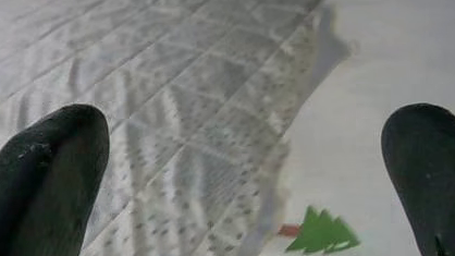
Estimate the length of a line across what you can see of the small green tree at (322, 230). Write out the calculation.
Real size ≈ 5.3 cm
Edges: (279, 230), (353, 230)
Size in the image = 353 - 279 = 74 px
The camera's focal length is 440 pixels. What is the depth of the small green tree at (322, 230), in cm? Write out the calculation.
Distance from the camera = focal length × real size / size in the image = 440 × 5.3 / 74 = 31.5 cm
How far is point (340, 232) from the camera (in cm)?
30.0
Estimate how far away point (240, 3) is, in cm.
82.0
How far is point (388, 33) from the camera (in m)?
0.450
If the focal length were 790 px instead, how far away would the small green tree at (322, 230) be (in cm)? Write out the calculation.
Distance from the camera = focal length × real size / size in the image = 790 × 5.3 / 74 = 56.6 cm
